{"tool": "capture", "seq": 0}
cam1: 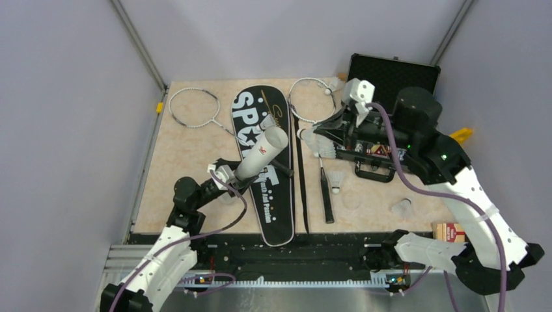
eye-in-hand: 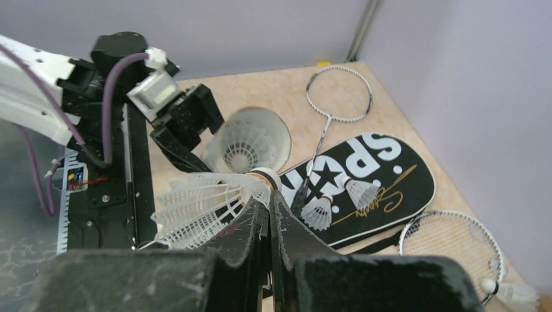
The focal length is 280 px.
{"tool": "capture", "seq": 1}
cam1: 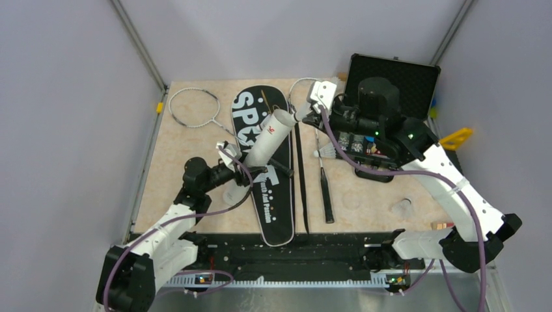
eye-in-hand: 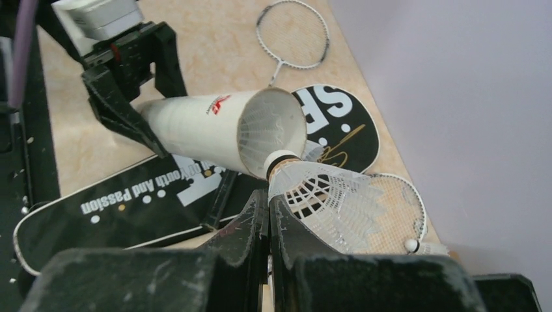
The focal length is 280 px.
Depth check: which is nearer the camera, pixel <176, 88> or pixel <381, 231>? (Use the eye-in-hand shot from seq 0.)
pixel <176, 88>
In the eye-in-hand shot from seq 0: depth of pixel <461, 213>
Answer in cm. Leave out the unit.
64.3
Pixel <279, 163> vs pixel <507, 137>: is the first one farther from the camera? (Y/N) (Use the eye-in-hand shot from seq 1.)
N
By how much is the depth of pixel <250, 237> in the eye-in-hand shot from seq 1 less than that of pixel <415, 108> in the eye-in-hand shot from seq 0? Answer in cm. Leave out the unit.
69.7
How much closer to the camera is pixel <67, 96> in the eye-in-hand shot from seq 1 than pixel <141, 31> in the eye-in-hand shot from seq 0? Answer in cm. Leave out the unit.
21.3
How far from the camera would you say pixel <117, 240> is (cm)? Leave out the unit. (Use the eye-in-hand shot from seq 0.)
52.1
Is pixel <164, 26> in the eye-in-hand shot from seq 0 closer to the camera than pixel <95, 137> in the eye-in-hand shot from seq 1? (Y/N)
N
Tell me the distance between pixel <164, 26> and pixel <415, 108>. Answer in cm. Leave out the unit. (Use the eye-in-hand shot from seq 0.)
70.7
